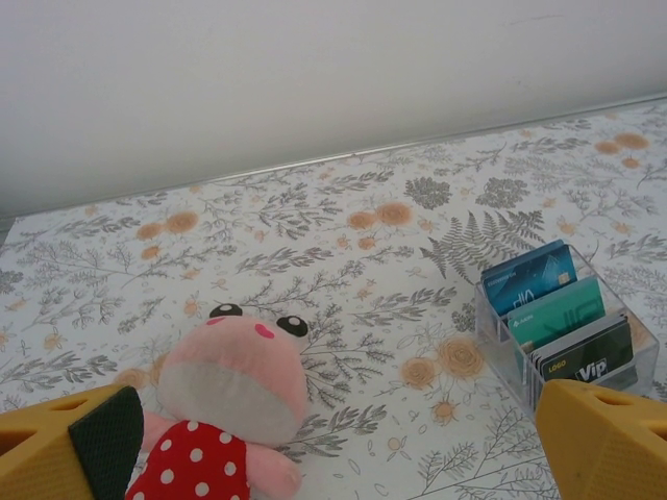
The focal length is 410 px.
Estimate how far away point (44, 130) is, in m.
0.53
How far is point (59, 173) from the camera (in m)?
0.58
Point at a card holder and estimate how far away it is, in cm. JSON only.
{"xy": [505, 358], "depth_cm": 33.0}
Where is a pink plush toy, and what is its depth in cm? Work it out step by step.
Pixel: (232, 379)
Edge pixels: (159, 400), (305, 411)
Size in the image = sqrt((305 - 159)^2 + (411 - 400)^2) = 146 px
Real size: about 10.5 cm
Distance = focal length * real size / size in the image = 410 * 10.5 / 146 = 29.5 cm
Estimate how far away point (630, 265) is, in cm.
41.7
